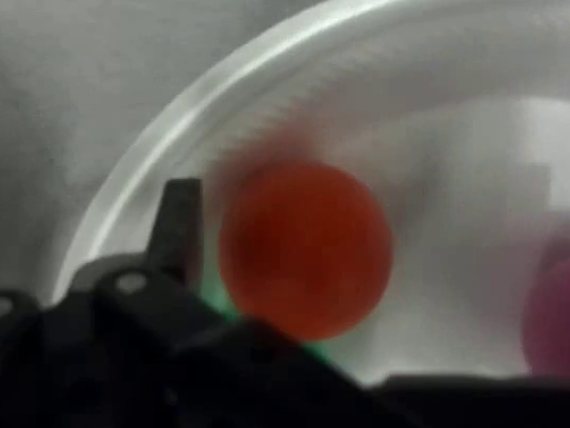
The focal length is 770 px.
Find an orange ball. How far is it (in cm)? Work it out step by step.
Location: (303, 241)
Edge pixels: (219, 251), (391, 251)
Apparent span = 391 − 219 = 172 px
Physical span ≈ 4.2 cm
Depth = focal length × physical span / apparent span = 770 × 4.2 / 172 = 18.8 cm
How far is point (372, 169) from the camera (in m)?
0.201
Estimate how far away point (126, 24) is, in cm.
19.3
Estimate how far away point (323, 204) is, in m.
0.180
